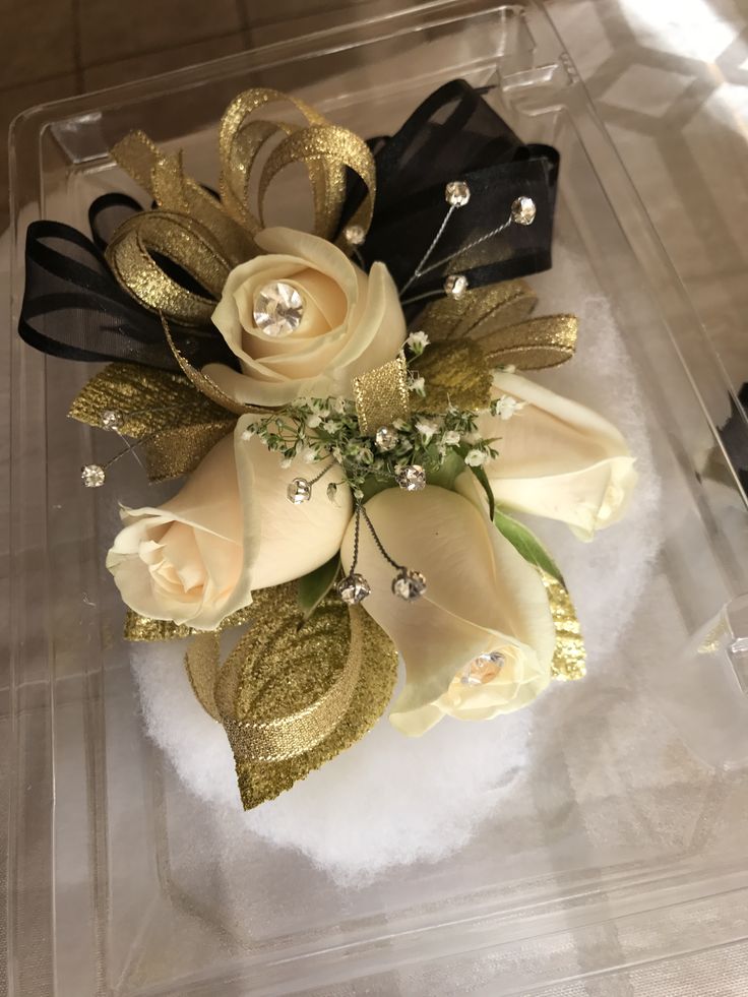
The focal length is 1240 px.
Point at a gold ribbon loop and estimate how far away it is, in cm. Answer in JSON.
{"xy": [231, 215], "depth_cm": 26.7}
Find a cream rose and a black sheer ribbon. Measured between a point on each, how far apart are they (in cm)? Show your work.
Cream rose: at (455, 607), depth ≈ 22.1 cm
Black sheer ribbon: at (393, 235), depth ≈ 26.6 cm
Difference across the image ≈ 7.6 cm
Depth difference = 26.6 − 22.1 = 4.5 cm
Straight-line distance = √(difference across the image² + depth difference²) = √(7.6² + 4.5²) = 8.8 cm
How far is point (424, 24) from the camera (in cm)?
33.3
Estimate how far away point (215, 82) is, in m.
0.338
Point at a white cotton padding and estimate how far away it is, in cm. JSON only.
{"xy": [452, 754], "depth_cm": 26.8}
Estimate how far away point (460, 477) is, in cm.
24.2
